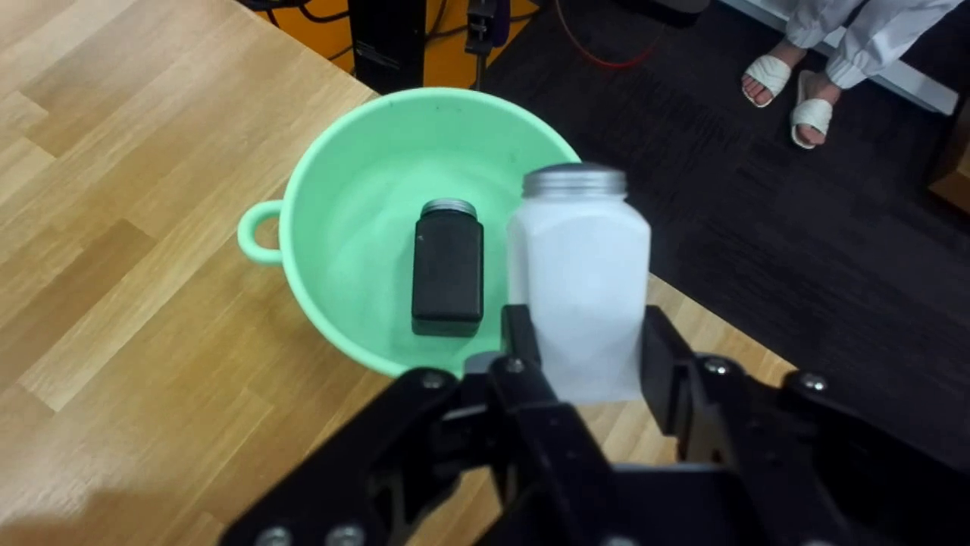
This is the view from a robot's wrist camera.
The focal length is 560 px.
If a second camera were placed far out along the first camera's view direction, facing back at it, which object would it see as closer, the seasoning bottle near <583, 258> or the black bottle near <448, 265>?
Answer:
The black bottle
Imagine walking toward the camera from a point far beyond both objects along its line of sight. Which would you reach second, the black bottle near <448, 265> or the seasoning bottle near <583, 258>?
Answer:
The seasoning bottle
